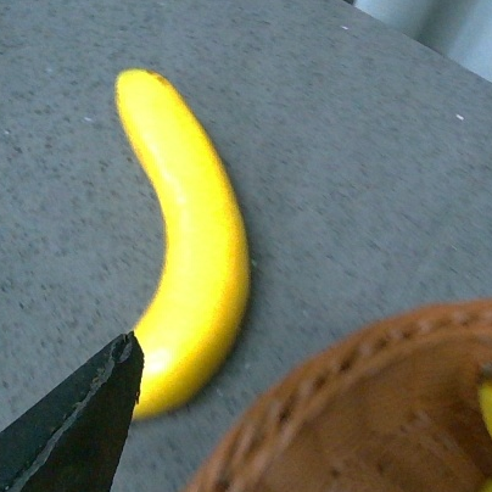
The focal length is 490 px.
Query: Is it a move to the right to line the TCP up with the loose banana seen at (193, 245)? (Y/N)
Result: N
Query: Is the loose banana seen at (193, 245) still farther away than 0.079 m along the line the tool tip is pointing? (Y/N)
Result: Y
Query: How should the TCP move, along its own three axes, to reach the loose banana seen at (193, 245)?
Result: left: 0.048 m, down: 0.040 m, forward: 0.107 m
